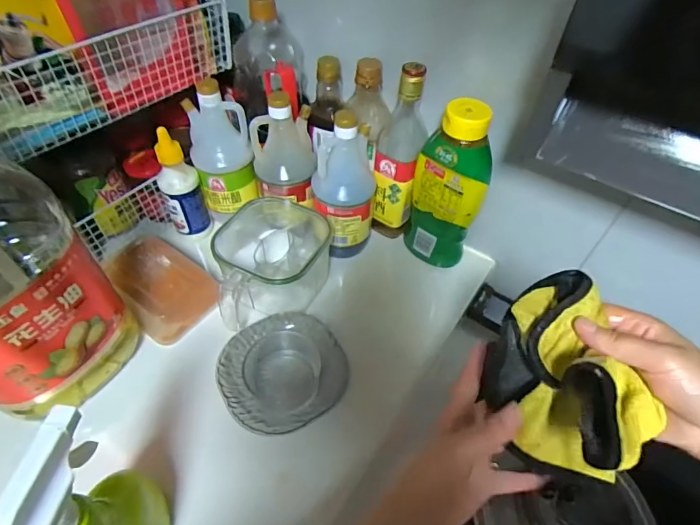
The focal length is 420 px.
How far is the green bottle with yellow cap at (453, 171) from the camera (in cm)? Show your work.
Edge pixels: (466, 97), (438, 267)
Real size ≈ 23.1 cm
Apparent size = √((466 − 438)² + (267 − 97)²) = 172 px
Distance = focal length × real size ÷ apparent size = 420 × 23.1 ÷ 172 = 56.4 cm
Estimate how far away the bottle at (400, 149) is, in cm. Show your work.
Edge pixels: (421, 63), (381, 232)
Real size ≈ 24.4 cm
Apparent size = √((421 − 381)² + (232 − 63)²) = 174 px
Distance = focal length × real size ÷ apparent size = 420 × 24.4 ÷ 174 = 58.9 cm
